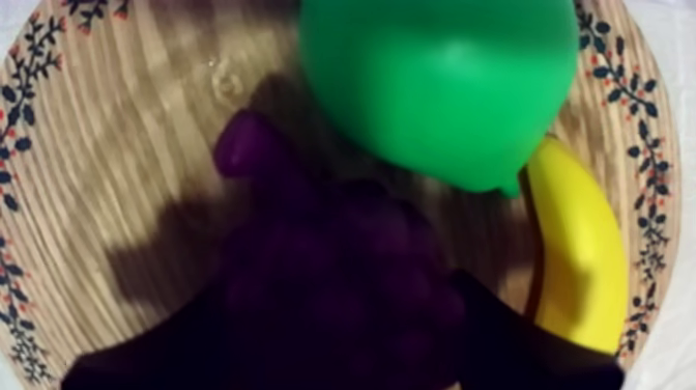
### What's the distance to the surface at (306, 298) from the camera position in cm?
About 8.5 centimetres

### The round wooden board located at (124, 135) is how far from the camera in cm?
About 11.0 centimetres

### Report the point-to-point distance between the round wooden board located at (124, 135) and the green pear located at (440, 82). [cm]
About 9.7 centimetres

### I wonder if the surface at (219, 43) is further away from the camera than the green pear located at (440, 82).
Yes

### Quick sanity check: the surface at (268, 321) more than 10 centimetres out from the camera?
No

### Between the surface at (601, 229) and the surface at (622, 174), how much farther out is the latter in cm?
About 2.2 centimetres

